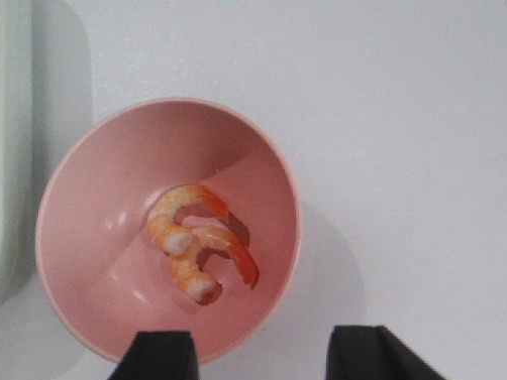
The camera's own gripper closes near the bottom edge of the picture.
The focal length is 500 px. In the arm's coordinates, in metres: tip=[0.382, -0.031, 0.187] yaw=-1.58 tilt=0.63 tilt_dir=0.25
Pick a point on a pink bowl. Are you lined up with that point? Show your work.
Pink bowl: at (107, 282)
Where the gripper would land if it went straight down: (317, 359)
Offset right in the image ≈ -0.110 m
Offset up in the image ≈ 0.043 m
Image right, in the arm's axes = (cos(yaw), sin(yaw)) = (cos(-1.58), sin(-1.58)) = (-0.009, -1.000)
Image up, in the arm's axes = (-sin(yaw), cos(yaw)) = (1.000, -0.009)
Move = offset right × image right + offset up × image up = -0.110 × (-0.009, -1.000) + 0.043 × (1.000, -0.009) = (0.044, 0.110) m
Target = tip + move = (0.382, -0.031) + (0.044, 0.110) = (0.426, 0.079) m
Length of the move = √(0.044² + 0.110²) = 0.118 m
Lined up (within 0.02 m)? 0.118 ≥ 0.02, so no
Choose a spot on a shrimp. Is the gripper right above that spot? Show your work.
Shrimp: at (170, 236)
Where the gripper would land if it went straight down: (317, 359)
Offset right in the image ≈ -0.076 m
Offset up in the image ≈ 0.066 m
Image right, in the arm's axes = (cos(yaw), sin(yaw)) = (cos(-1.58), sin(-1.58)) = (-0.009, -1.000)
Image up, in the arm's axes = (-sin(yaw), cos(yaw)) = (1.000, -0.009)
Move = offset right × image right + offset up × image up = -0.076 × (-0.009, -1.000) + 0.066 × (1.000, -0.009) = (0.067, 0.075) m
Target = tip + move = (0.382, -0.031) + (0.067, 0.075) = (0.449, 0.044) m
Length of the move = √(0.067² + 0.075²) = 0.101 m
Lined up (within 0.02 m)? 0.101 ≥ 0.02, so no
